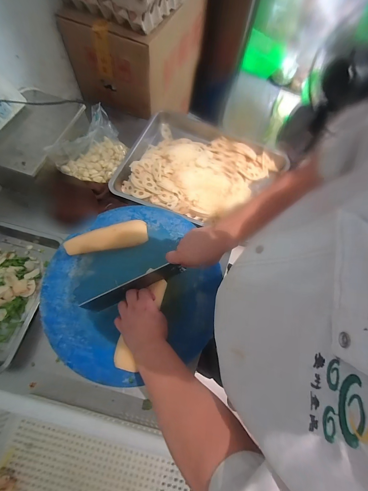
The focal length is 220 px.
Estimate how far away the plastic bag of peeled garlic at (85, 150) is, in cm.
64.5
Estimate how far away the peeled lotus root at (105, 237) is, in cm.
55.0
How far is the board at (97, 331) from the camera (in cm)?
52.7
